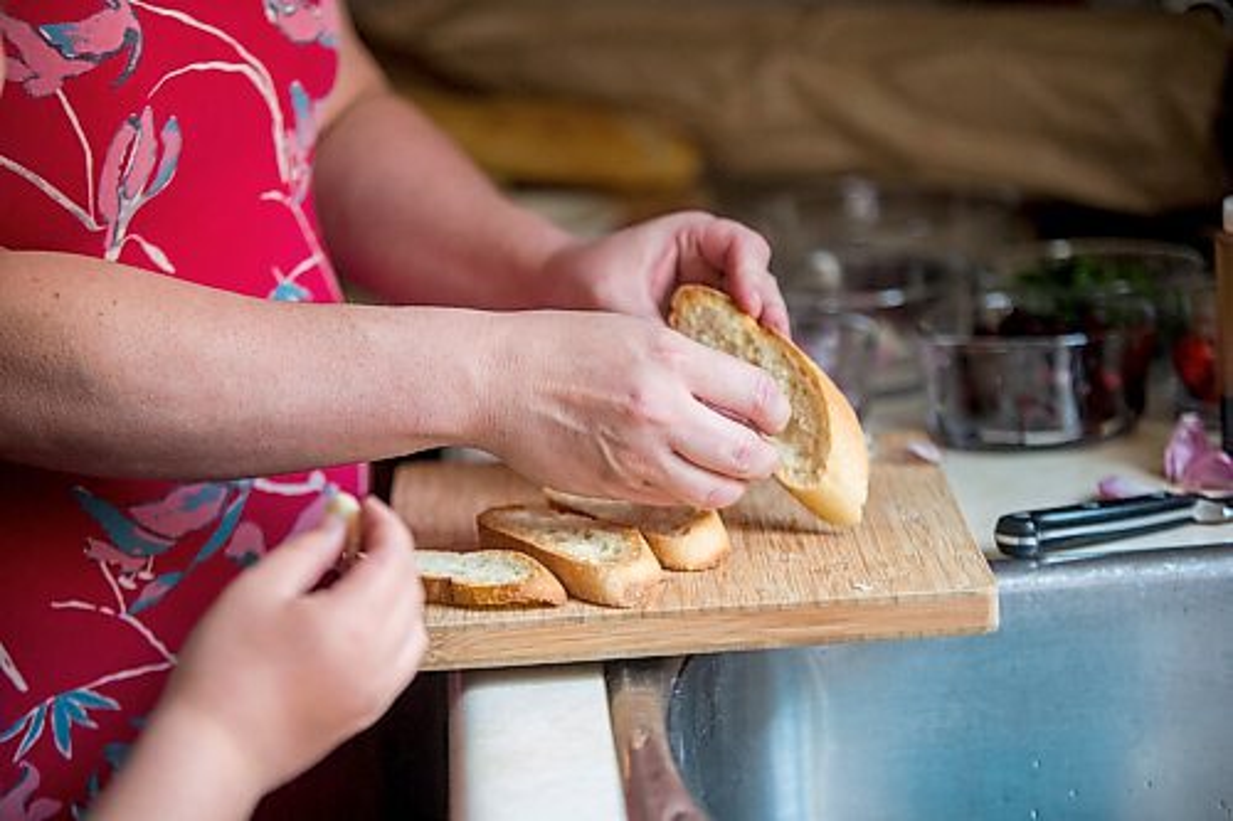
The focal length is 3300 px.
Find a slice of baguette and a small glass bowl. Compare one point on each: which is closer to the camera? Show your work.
Slice of baguette: pixel (810, 395), depth ≈ 165.1 cm
Small glass bowl: pixel (1034, 371), depth ≈ 189.1 cm
Compare the depths: 165.1 < 189.1
Answer: slice of baguette
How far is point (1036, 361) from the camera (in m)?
1.890
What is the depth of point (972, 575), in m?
1.555
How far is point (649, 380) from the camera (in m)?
1.509
